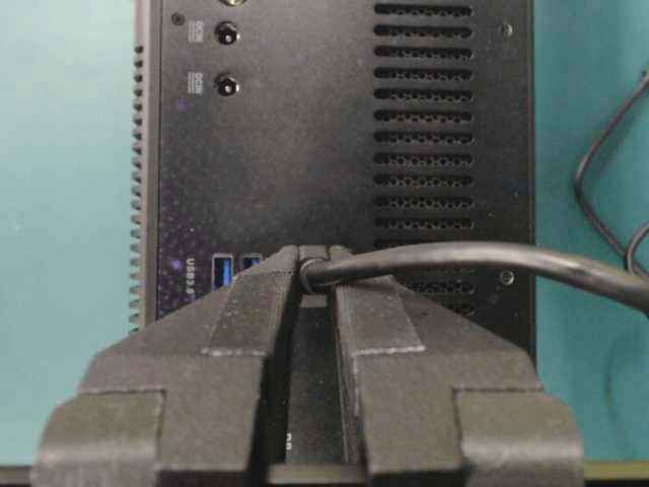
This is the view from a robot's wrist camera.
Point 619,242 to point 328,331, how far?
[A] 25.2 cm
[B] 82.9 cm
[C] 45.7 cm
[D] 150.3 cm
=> A
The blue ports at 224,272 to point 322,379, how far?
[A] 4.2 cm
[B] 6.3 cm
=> A
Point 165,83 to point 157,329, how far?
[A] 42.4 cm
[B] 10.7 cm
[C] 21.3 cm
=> B
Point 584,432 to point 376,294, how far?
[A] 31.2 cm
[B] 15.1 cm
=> A
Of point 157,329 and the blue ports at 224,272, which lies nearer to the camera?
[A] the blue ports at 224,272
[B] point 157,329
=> B
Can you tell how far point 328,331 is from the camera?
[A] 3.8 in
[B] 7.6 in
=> B
